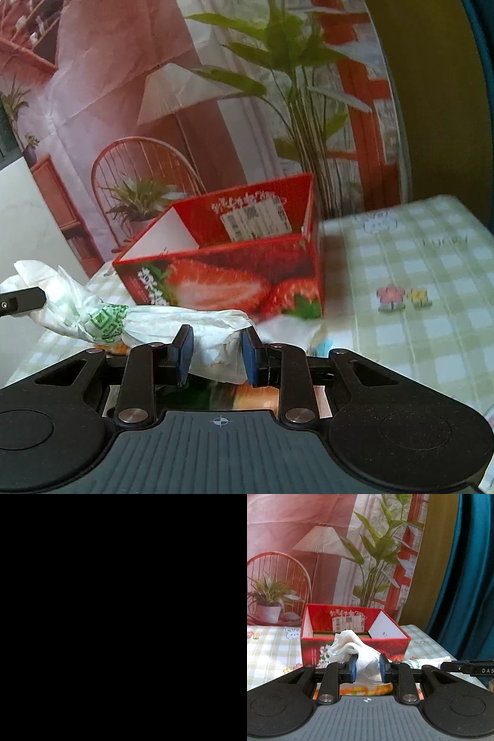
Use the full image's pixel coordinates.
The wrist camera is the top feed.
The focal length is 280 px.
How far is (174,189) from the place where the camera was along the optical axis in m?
0.773

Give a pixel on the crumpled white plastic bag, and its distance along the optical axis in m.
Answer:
(162, 323), 0.136 m

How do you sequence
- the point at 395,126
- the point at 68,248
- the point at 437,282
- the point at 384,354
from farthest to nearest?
the point at 68,248 → the point at 395,126 → the point at 437,282 → the point at 384,354

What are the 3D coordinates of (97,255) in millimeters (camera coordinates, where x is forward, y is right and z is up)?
(1061, -616, -29)

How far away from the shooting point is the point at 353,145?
609 mm

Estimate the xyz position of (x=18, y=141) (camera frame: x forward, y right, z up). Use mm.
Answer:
(846, -941, 469)

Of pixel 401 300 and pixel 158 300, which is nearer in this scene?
pixel 401 300

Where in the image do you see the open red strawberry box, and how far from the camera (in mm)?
[230, 281], 383 mm

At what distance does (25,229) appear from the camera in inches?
40.44

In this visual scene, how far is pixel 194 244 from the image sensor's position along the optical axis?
0.654 m

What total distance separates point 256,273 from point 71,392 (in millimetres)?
314

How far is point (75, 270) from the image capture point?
1197 mm

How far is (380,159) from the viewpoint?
0.595 m

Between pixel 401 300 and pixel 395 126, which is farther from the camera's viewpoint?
pixel 395 126

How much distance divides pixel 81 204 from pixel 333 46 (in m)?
0.962

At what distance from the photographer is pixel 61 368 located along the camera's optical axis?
0.067 metres

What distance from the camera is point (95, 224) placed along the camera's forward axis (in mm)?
956

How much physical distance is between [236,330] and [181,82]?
0.666 meters

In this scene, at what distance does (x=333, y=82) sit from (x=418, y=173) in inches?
11.68

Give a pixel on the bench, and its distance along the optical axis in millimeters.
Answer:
(439, 304), 323 millimeters
